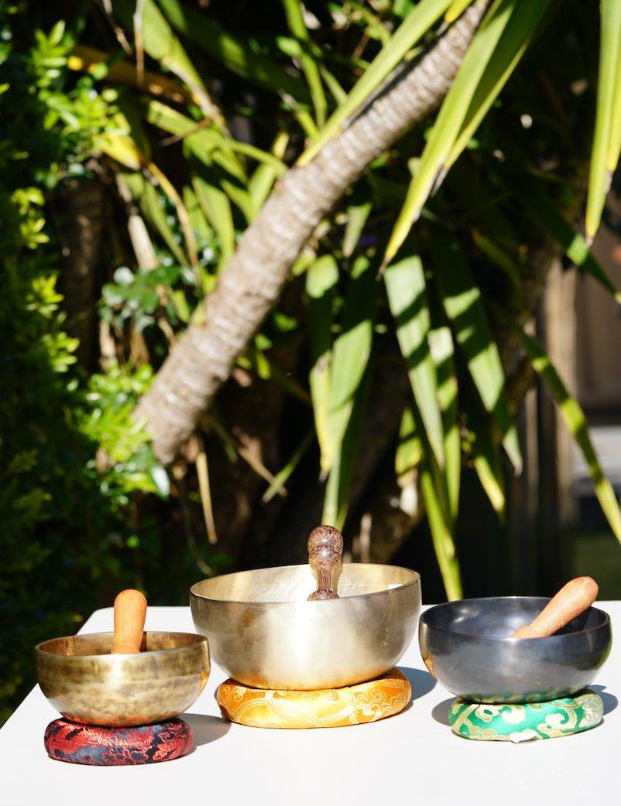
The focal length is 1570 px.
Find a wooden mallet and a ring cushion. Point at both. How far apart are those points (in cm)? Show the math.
Wooden mallet: pixel (561, 609), depth ≈ 120.5 cm
Ring cushion: pixel (314, 703), depth ≈ 122.2 cm
Gap in the image plane ≈ 20.3 cm
Depth gap = 122.2 - 120.5 = 1.7 cm
Total distance = √(gap in the image plane² + depth gap²) = √(20.3² + 1.7²) = 20.4 cm
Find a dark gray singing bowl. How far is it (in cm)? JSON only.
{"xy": [507, 659], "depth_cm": 116.5}
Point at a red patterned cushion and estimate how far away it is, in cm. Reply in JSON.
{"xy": [117, 743], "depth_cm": 116.4}
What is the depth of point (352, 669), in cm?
121.7
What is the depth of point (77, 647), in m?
1.25
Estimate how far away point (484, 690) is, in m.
1.18
